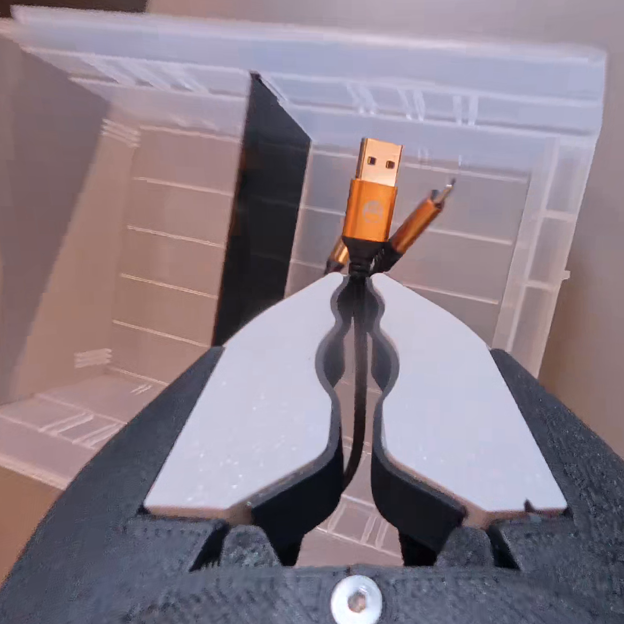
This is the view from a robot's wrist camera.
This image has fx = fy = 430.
In camera coordinates, the surface at <203, 426> has a depth of eight centimetres.
The vector from the surface at <57, 277> to the surface at <29, 160> has a length of seven centimetres.
A straight line from the surface at <364, 255> to the surface at <288, 515> would be eight centimetres long.
From where the picture was taken, the surface at <288, 515> is about seven centimetres away.
The surface at <531, 168> appears at a camera distance of twenty-two centimetres.
